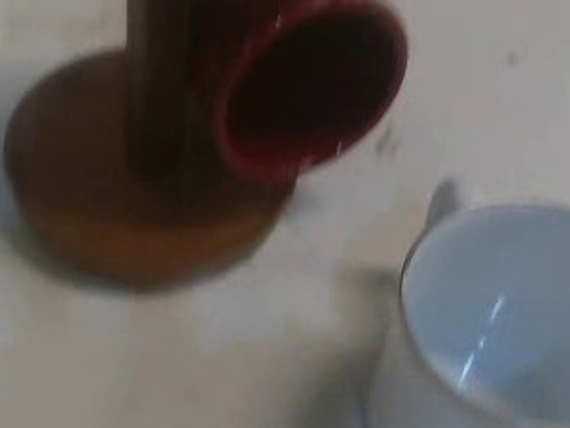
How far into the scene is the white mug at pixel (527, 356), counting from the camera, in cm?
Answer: Around 53.3 cm.
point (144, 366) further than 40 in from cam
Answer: no
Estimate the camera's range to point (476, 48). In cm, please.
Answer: Close to 67.8 cm.
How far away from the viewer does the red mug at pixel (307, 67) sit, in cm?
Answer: I'd estimate 57.2 cm.
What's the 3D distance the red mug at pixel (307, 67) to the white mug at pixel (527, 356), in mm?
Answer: 176 mm or so.
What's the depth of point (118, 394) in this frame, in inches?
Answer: Its depth is about 20.0 in.
